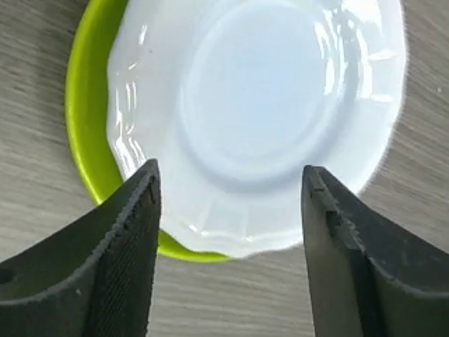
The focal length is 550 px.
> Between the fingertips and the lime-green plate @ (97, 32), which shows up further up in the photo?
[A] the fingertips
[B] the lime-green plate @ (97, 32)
B
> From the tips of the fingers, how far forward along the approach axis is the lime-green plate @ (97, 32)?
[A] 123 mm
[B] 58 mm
B
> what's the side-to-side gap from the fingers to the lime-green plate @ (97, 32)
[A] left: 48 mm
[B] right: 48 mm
A
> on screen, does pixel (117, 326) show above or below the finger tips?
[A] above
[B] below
B
